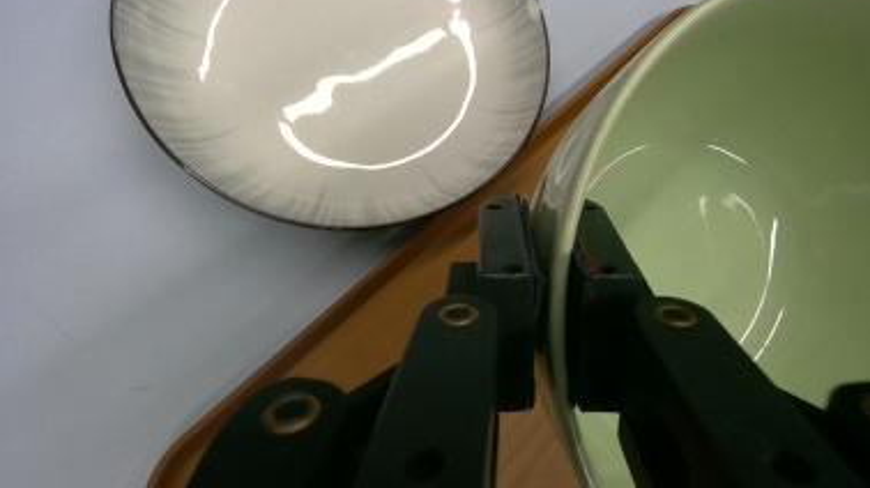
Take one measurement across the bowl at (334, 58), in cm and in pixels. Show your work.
True size ≈ 22.0 cm
Edge pixels: (123, 81), (546, 81)
Apparent size = 546 − 123 = 423 px
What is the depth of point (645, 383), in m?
0.07
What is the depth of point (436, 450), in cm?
5.2
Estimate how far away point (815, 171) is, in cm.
18.5
